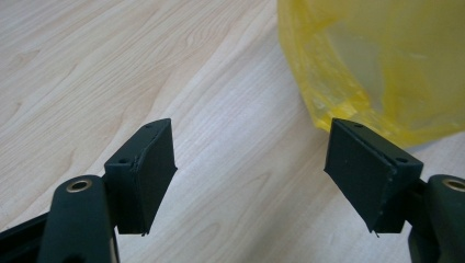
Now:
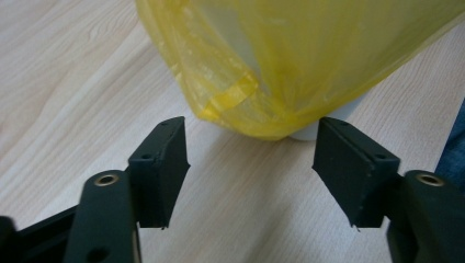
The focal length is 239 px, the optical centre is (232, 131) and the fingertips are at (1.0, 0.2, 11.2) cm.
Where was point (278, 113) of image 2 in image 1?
[390, 129]
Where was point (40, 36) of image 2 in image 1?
[144, 41]
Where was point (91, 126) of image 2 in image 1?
[195, 122]
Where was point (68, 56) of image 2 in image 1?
[170, 60]
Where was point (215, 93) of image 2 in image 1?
[331, 107]
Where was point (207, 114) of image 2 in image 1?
[323, 124]
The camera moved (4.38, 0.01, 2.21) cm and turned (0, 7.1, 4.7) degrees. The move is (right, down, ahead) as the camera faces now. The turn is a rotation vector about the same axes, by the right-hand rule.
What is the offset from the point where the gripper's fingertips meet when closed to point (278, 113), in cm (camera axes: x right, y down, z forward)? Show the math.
Match in image 1: (390, 129)
Lens distortion: small
With the camera's turn undone = (390, 129) rotated by (0, -7.1, -4.7) degrees = (350, 118)
Disparity in x = 350 - 278 = 72 px
Pixels from centre = 350 - 232 = 118 px
Depth = (focal length × move right - pixels from centre × move ahead) / disparity = (239 × 4.38 - 118 × 2.21) / 72 = (1046.82 - 260.78) / 72 = 786.04 / 72 = 10.9 cm
Right of the camera = (x - centre x) × depth / focal length = (278 - 232) × 10.9 / 239 = 2.1 cm
Down from the camera = (y - centre y) × depth / focal length = (113 - 131) × 10.9 / 239 = -0.8 cm
From the fingertips = (right, down, depth) - fingertips = (2.1, -0.8, 10.9) - (1.0, 0.2, 11.2) = (1.1, -1.0, -0.3) cm
Would the fingertips close on that exact spot? maybe
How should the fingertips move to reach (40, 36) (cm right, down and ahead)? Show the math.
Match in image 1: (144, 41)
Lens distortion: small
With the camera's turn undone = (144, 41) rotated by (0, -7.1, -4.7) degrees = (101, 45)
Disparity in x = 101 - 40 = 61 px
Pixels from centre = 101 - 232 = -131 px
Depth = (focal length × move right - pixels from centre × move ahead) / disparity = (239 × 4.38 - (-131) × 2.21) / 61 = (1046.82 - (-289.51)) / 61 = 1336.33 / 61 = 21.9 cm
Right of the camera ≈ -17.8 cm
Down from the camera ≈ -8.9 cm
From the fingertips = (right, down, depth) - fingertips = (-17.8, -8.9, 21.9) - (1.0, 0.2, 11.2) = (-18.8, -9.1, 10.7) cm
Would the fingertips close on that exact spot? no
